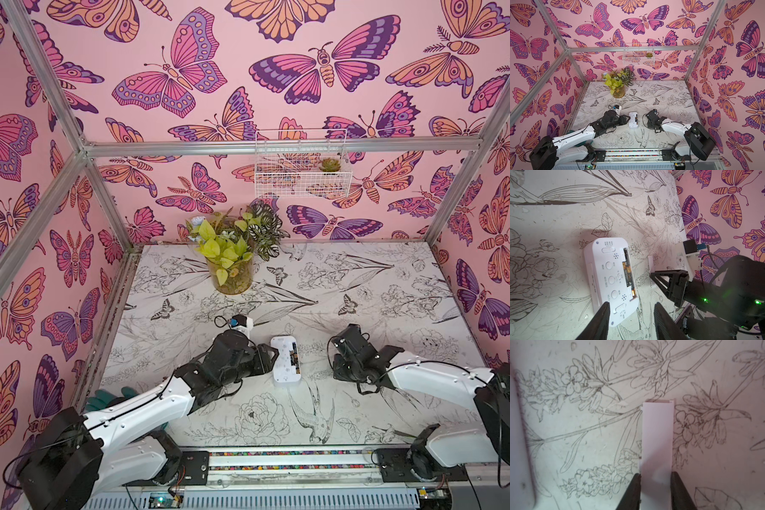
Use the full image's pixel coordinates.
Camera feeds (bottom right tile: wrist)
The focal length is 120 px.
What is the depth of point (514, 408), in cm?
11.3
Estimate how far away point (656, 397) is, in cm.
9.5
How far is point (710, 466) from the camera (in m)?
0.093
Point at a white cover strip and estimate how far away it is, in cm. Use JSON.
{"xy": [657, 436], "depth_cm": 9.4}
